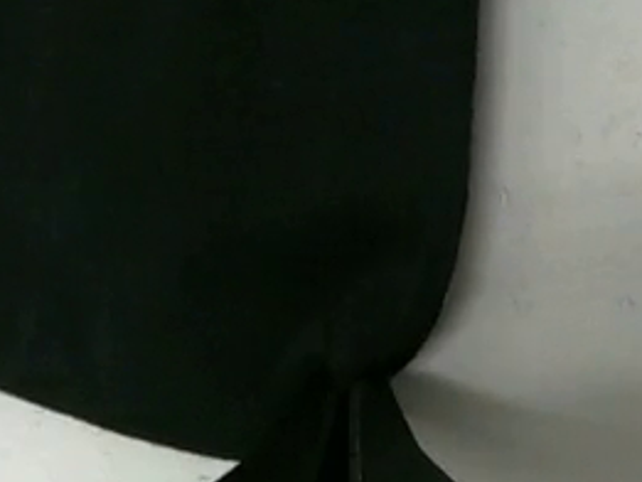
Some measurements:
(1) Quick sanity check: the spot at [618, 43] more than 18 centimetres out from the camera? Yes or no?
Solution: no
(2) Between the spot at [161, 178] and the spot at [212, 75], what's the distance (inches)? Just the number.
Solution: 0.9
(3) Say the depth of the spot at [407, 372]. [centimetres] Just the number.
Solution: 14.8
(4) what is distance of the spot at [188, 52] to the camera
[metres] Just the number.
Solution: 0.159
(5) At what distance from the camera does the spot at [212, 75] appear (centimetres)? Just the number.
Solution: 15.7
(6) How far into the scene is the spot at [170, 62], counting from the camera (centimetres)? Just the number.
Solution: 16.2
